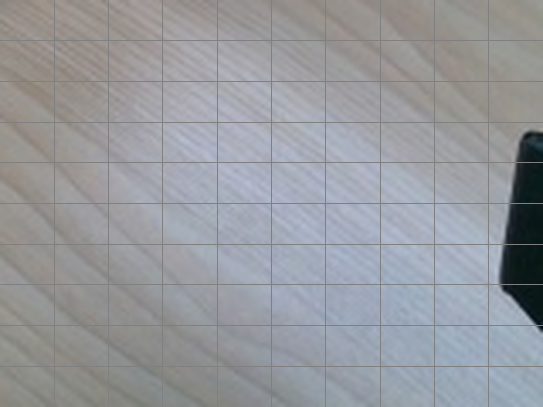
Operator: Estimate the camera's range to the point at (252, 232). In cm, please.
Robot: Its depth is about 20.3 cm.
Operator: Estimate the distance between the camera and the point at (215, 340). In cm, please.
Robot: The depth is 18.9 cm.
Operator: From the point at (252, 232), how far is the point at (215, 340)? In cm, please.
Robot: Roughly 3.1 cm.
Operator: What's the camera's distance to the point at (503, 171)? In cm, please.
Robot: Close to 22.3 cm.
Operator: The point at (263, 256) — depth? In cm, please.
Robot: Around 20.0 cm.
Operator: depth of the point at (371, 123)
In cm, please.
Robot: Maybe 22.3 cm.
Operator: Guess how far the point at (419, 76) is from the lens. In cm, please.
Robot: It's about 23.2 cm away.
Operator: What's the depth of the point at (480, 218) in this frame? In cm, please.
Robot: 21.5 cm or so.
